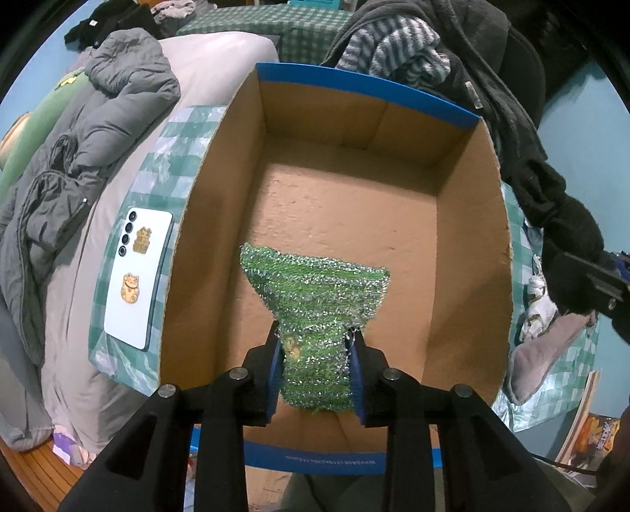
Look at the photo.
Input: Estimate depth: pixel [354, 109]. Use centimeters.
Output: 20.3 centimeters
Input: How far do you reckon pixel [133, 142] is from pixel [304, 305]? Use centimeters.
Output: 77.4 centimeters
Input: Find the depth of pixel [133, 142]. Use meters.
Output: 0.499 meters
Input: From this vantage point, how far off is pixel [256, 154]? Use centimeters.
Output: 23.8 centimeters
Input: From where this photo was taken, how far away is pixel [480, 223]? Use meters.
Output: 0.176 meters
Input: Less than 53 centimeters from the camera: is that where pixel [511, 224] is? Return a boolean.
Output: true
